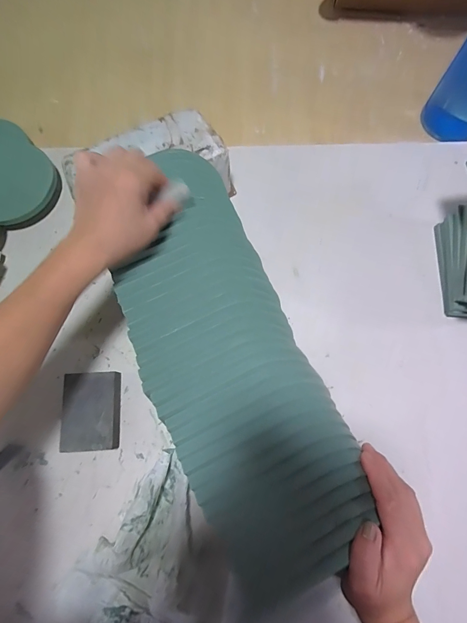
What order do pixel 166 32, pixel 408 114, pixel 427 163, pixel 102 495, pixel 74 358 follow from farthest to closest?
pixel 166 32, pixel 408 114, pixel 427 163, pixel 74 358, pixel 102 495

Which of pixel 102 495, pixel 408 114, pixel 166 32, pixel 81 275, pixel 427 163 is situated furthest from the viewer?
pixel 166 32

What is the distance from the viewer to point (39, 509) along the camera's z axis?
414mm

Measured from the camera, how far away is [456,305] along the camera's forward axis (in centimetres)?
44.4

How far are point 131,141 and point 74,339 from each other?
288 millimetres

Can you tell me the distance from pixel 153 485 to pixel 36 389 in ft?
0.707

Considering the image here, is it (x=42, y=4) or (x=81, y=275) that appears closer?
(x=81, y=275)

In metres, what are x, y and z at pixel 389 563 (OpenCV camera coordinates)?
(0.133, 0.215, 0.271)

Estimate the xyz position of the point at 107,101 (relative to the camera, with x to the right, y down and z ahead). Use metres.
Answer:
(-0.236, -0.391, 0.593)

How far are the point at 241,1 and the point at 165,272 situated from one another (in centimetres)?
64.7

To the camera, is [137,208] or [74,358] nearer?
[137,208]

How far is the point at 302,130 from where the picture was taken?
0.567m

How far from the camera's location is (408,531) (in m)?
0.283

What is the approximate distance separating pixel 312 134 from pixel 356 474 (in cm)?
53.7

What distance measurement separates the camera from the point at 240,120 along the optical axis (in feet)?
1.853

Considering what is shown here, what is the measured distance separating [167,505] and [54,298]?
28.9cm

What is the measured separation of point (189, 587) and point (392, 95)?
0.809 meters

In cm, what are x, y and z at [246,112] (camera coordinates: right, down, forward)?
(2.3, -35.6, 57.0)

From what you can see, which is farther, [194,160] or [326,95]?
[326,95]

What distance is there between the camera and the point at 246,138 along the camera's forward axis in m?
0.558

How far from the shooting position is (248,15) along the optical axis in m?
0.626

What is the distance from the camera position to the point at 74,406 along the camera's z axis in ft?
1.364

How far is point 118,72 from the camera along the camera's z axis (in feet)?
1.934
